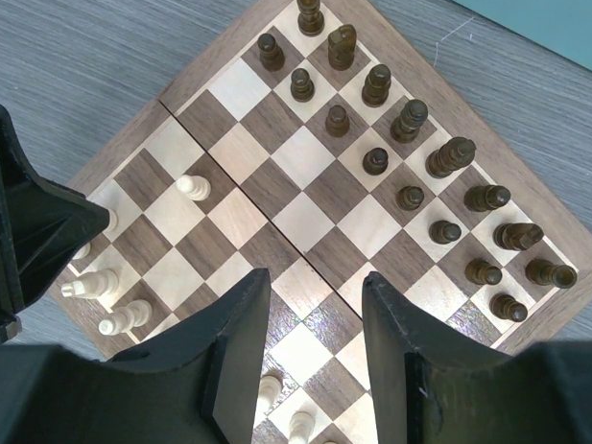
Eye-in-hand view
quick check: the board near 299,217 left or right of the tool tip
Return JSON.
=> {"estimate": "left"}
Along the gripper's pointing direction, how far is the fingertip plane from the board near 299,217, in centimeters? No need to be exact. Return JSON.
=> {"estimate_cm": 10}
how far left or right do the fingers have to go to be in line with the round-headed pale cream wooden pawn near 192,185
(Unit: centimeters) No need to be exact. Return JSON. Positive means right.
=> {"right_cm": -7}
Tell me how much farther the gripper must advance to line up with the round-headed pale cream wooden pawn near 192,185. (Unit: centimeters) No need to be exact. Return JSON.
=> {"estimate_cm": 10}
